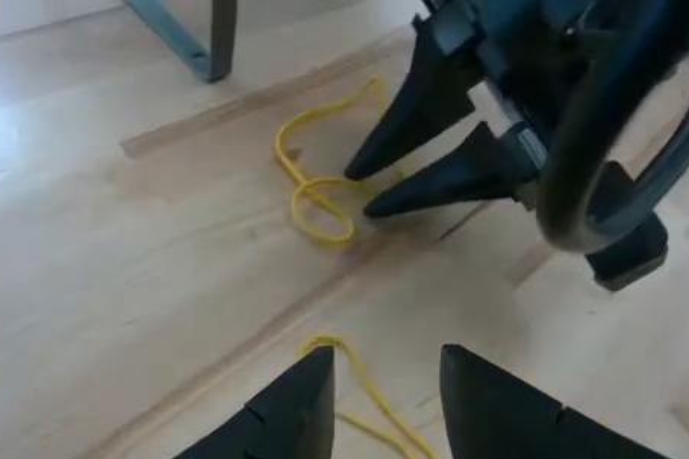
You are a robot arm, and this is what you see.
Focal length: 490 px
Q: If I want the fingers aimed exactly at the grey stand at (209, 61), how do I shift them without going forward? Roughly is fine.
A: left: 83 millimetres and up: 75 millimetres
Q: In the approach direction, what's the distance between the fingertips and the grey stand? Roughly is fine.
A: about 185 millimetres
